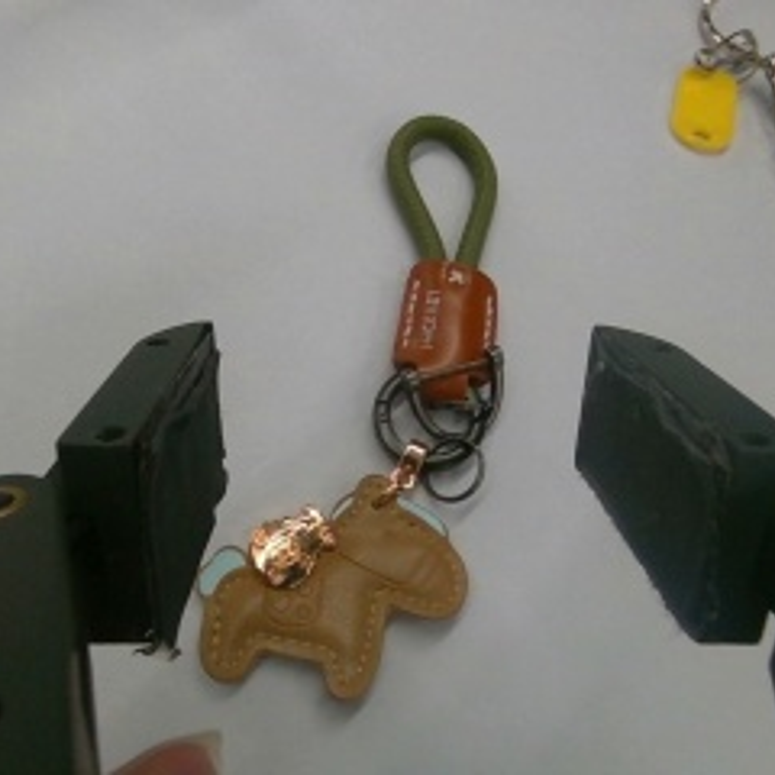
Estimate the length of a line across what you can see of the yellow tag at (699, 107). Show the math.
True size: about 2.2 cm
Edges: (673, 103), (733, 114)
Size in the image = sqrt((733 - 673)^2 + (114 - 103)^2) = 61 px
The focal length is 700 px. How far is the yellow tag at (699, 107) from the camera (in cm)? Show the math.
Distance = focal length * true size / size in the image = 700 * 2.2 / 61 = 25.2 cm
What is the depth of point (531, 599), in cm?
16.0
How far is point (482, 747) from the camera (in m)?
0.144
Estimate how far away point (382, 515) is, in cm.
15.9
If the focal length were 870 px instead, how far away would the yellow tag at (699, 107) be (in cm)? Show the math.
Distance = focal length * true size / size in the image = 870 * 2.2 / 61 = 31.4 cm
